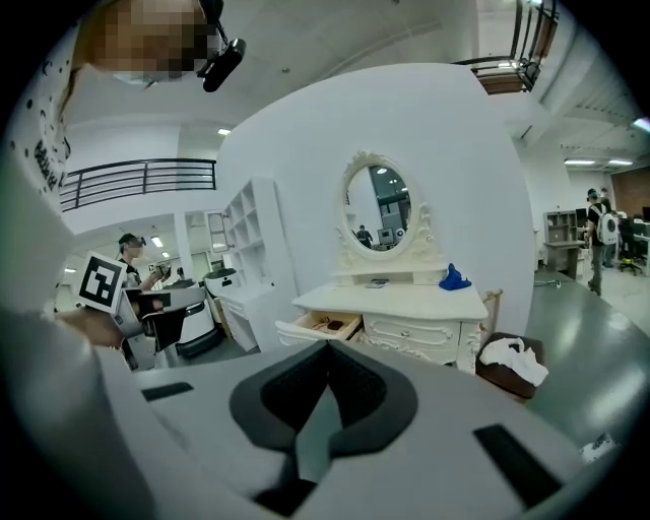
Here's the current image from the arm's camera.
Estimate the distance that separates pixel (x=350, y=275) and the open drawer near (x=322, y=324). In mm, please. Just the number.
359
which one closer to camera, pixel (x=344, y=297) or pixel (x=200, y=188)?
pixel (x=344, y=297)
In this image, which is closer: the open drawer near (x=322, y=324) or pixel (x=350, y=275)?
open drawer near (x=322, y=324)
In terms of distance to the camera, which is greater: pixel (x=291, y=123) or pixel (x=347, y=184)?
pixel (x=291, y=123)
